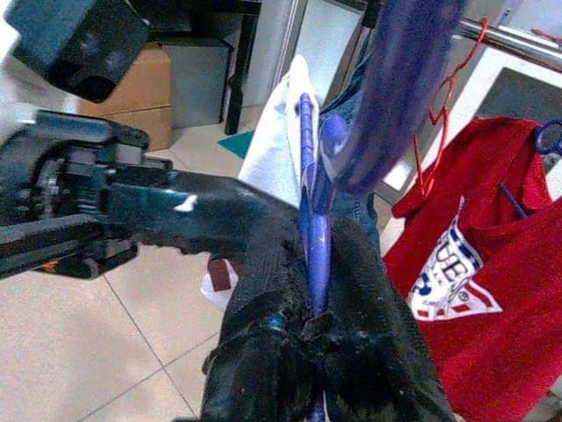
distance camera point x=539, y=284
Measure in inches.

15.8 in

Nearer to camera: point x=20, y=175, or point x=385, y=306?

point x=385, y=306

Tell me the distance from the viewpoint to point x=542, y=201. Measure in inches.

17.8 in

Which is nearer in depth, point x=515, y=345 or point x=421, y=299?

point x=515, y=345

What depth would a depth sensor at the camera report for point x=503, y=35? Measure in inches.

16.7 in

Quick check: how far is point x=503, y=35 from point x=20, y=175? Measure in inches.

19.9 in

